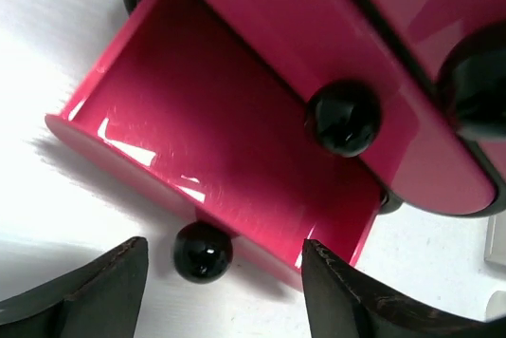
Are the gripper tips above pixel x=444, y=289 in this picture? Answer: Yes
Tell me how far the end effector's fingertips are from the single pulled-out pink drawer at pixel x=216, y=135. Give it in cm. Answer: About 8.7 centimetres
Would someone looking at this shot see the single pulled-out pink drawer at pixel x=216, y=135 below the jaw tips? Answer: No
